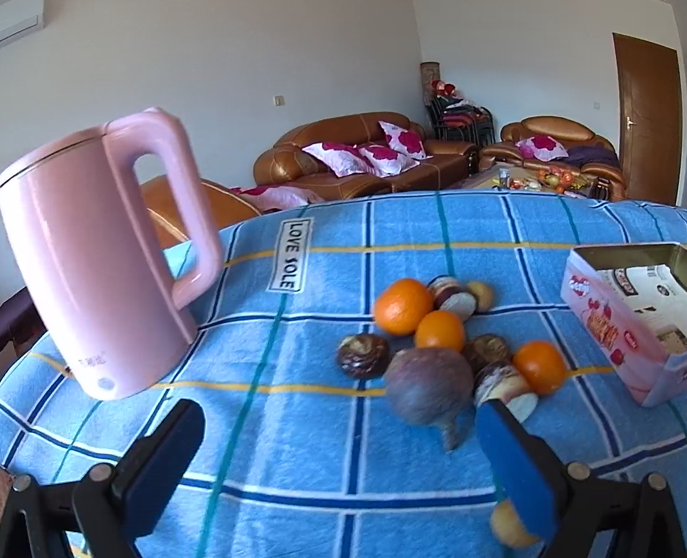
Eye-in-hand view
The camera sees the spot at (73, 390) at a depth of 9 in.
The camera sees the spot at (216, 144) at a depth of 82 in.
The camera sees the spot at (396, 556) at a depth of 4 in.
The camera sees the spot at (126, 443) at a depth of 7 in.
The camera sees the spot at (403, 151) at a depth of 108 in.
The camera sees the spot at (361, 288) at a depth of 12 in.
